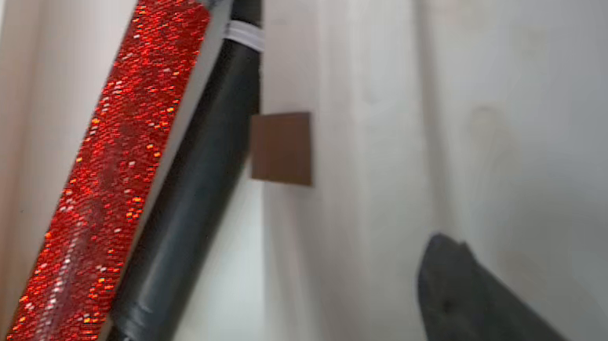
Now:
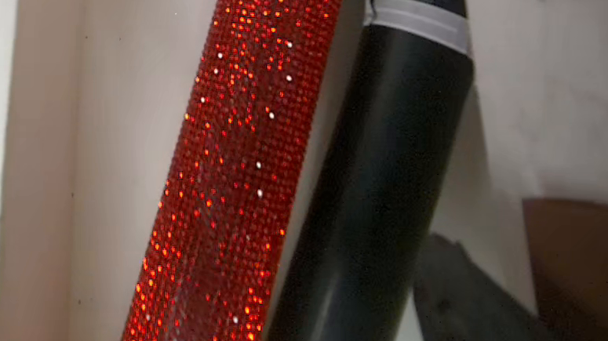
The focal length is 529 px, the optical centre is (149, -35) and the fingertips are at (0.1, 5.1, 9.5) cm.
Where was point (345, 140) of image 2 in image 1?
[207, 115]
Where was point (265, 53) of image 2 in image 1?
[157, 55]
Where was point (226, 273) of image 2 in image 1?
[114, 204]
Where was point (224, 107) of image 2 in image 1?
[134, 87]
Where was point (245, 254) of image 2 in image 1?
[129, 190]
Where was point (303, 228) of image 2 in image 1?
[171, 166]
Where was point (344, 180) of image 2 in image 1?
[203, 139]
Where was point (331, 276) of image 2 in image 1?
[189, 195]
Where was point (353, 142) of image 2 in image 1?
[211, 116]
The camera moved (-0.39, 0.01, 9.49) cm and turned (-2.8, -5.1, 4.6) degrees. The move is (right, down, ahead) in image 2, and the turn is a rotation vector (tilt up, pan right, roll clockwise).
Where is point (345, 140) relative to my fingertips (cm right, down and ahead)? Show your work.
In image 1: (207, 115)
Lens distortion: small
Corrected for the turn = (207, 115) rotated by (2.8, 5.1, -4.6) degrees = (265, 82)
Disparity in x = 265 - 345 = -80 px
Pixels from centre = 265 - 149 = 116 px
Depth = (focal length * move right - pixels from centre * move ahead) / disparity = (529 * (-0.39) - 116 * 9.49) / (-80) = (-206.31 - 1100.84) / (-80) = -1307.15 / (-80) = 16.3 cm
Right of the camera ~ 6.1 cm
Down from the camera ~ 5.1 cm
From the fingertips = (right, down, depth) - fingertips = (6.1, 5.1, 16.3) - (0.1, 5.1, 9.5) = (6.0, 0.0, 6.8) cm
Would closing now pinch that exact spot? no
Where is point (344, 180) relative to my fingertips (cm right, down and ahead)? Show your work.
In image 1: (203, 139)
Lens distortion: small
Corrected for the turn = (203, 139) rotated by (2.8, 5.1, -4.6) degrees = (263, 106)
Disparity in x = 263 - 344 = -81 px
Pixels from centre = 263 - 149 = 114 px
Depth = (focal length * move right - pixels from centre * move ahead) / disparity = (529 * (-0.39) - 114 * 9.49) / (-81) = (-206.31 - 1081.86) / (-81) = -1288.17 / (-81) = 15.9 cm
Right of the camera ~ 5.8 cm
Down from the camera ~ 6.0 cm
From the fingertips = (right, down, depth) - fingertips = (5.8, 6.0, 15.9) - (0.1, 5.1, 9.5) = (5.7, 0.9, 6.4) cm
Would closing now pinch that exact spot? no
